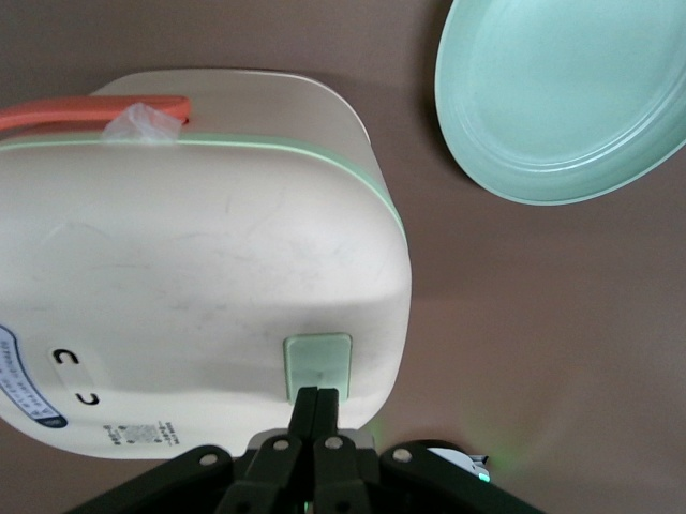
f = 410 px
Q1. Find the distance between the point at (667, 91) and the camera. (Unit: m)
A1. 0.282 m

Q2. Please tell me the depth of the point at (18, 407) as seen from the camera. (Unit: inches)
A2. 6.6 in

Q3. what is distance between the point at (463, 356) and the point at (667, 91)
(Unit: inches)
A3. 11.5 in

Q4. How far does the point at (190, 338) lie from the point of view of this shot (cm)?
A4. 14.8 cm

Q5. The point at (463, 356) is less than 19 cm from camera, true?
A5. no

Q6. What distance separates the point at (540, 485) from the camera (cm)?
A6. 64.9 cm

